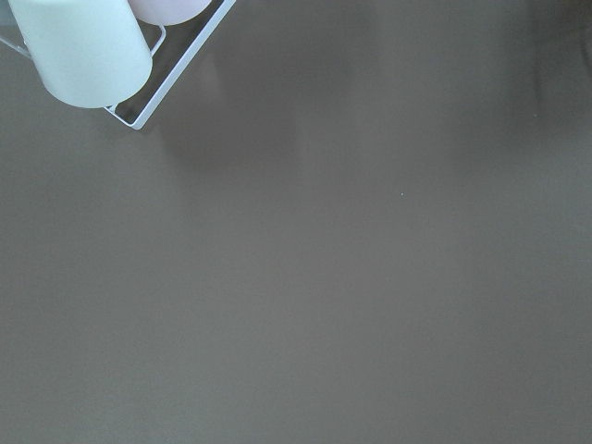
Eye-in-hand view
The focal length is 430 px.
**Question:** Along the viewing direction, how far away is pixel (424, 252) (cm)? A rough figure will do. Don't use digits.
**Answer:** thirty-seven centimetres

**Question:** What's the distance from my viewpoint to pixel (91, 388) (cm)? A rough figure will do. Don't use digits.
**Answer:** thirty-eight centimetres

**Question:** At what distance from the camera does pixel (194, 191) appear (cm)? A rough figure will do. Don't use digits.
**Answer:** thirty-eight centimetres

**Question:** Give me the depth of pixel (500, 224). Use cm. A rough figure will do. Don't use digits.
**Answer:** thirty-six centimetres

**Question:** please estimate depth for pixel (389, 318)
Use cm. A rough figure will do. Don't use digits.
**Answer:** thirty-seven centimetres

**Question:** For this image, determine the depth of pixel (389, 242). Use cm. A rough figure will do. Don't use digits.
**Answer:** thirty-seven centimetres

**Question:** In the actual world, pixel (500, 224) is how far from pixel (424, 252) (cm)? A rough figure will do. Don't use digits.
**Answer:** seven centimetres

